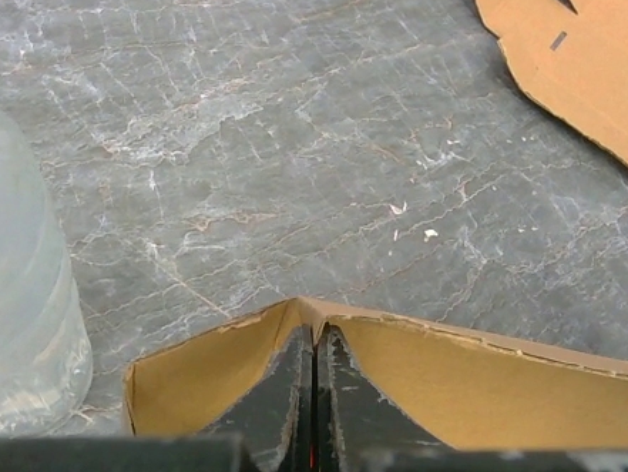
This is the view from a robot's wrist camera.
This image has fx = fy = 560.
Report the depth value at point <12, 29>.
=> around 0.336 m
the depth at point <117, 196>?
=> around 0.300 m
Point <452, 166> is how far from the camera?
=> around 0.367 m
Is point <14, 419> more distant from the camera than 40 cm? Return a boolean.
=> false
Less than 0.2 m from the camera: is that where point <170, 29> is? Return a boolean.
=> false
